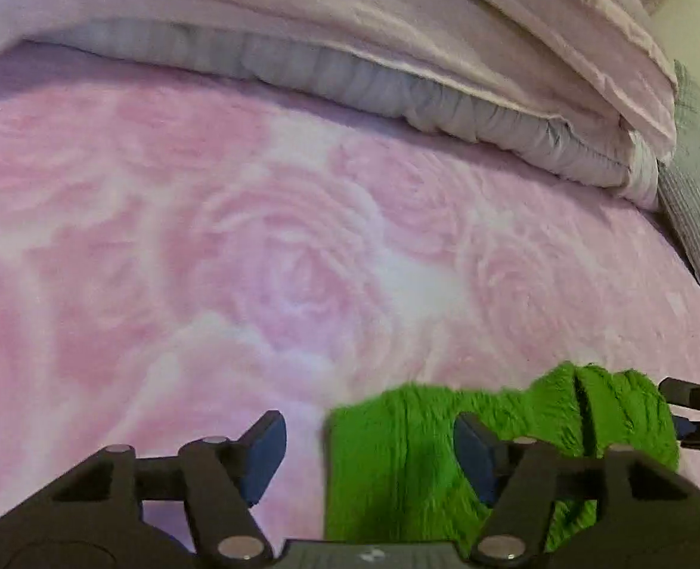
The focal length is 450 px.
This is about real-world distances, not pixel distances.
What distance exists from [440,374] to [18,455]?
17.4cm

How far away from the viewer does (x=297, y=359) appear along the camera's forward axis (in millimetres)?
165

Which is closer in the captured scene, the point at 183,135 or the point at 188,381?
the point at 188,381

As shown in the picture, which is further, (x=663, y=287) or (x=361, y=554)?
(x=663, y=287)

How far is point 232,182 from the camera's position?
0.20 m

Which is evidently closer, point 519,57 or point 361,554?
point 361,554

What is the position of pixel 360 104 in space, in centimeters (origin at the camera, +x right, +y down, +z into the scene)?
(0.6, -11.7, 27.5)

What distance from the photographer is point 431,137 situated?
1.062ft

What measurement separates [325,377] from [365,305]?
0.04m

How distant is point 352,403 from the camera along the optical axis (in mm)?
167

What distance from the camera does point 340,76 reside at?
249mm

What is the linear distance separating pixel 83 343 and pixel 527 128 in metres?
0.36

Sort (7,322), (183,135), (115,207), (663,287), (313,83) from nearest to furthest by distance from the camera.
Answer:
1. (7,322)
2. (115,207)
3. (183,135)
4. (313,83)
5. (663,287)

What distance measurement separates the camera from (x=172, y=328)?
144mm

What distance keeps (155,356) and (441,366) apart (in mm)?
127

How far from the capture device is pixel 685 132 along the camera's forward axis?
67.4cm

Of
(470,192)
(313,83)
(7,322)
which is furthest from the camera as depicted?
(470,192)

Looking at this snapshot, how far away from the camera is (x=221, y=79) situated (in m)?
0.23

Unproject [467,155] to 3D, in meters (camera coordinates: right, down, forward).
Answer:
(0.093, -0.105, 0.343)

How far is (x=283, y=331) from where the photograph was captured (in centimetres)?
16.9

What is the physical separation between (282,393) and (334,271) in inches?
2.59

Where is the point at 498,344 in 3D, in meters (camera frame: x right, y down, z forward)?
(0.082, 0.033, 0.238)

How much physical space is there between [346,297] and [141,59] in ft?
0.54
